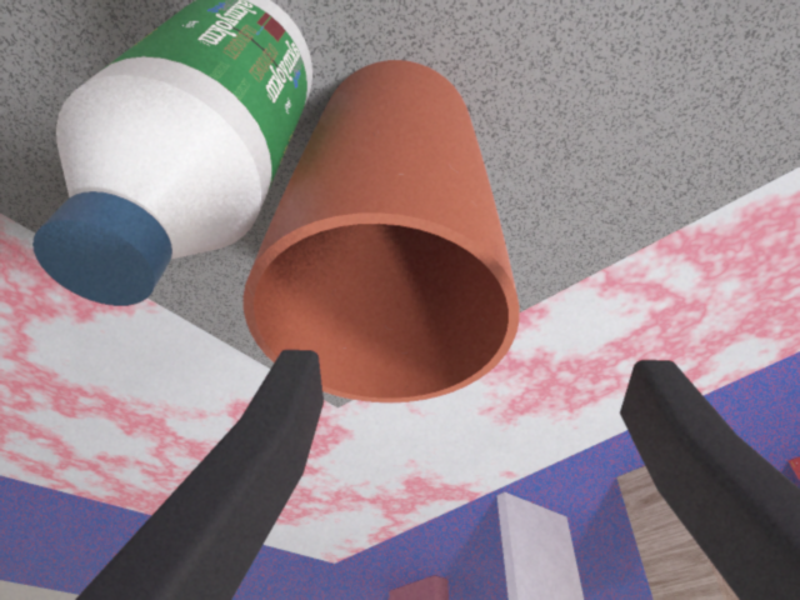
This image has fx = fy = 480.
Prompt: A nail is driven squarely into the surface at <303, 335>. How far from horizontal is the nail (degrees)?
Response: 1

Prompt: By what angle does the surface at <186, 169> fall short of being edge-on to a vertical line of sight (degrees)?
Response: 33

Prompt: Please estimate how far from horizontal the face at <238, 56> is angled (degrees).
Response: 90

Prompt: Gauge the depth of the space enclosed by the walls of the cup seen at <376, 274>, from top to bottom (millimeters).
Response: 135

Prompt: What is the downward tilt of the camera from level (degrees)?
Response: 45

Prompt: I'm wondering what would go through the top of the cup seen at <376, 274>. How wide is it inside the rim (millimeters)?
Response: 85

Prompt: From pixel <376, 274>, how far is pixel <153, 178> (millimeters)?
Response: 123

